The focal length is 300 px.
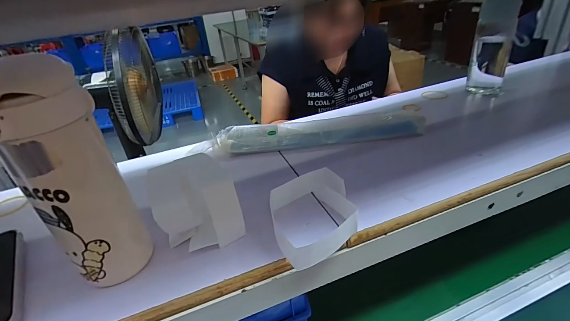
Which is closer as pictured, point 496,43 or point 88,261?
point 88,261

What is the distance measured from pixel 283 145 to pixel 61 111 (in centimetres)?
30.4

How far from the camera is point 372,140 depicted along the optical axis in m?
0.453

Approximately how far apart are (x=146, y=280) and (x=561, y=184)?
1.798ft

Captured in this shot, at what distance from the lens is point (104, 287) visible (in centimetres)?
27.6

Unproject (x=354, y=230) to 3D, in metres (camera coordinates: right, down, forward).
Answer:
(0.069, 0.069, 0.297)

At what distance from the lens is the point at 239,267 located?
0.294m

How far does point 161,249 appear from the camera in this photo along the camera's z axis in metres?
0.307

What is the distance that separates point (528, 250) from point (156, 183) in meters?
0.740

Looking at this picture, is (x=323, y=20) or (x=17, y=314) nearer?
(x=17, y=314)

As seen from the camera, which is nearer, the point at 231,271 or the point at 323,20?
the point at 231,271

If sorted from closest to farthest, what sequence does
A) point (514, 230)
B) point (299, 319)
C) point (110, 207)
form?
point (110, 207) < point (299, 319) < point (514, 230)

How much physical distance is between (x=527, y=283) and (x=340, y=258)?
0.372 m

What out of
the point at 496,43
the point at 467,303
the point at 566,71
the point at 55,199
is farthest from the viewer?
the point at 566,71

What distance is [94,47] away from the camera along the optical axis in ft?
3.136

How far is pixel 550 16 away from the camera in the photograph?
30.10 inches

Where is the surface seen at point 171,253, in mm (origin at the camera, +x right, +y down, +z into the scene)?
(-116, 94, 305)

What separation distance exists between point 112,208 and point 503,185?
16.10 inches

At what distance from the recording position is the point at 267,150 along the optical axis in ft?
1.527

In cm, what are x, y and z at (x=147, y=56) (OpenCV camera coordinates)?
(-45.9, -34.6, 100.2)

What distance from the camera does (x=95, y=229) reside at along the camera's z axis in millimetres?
244

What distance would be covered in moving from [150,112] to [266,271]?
0.921 meters

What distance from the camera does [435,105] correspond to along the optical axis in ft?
1.874
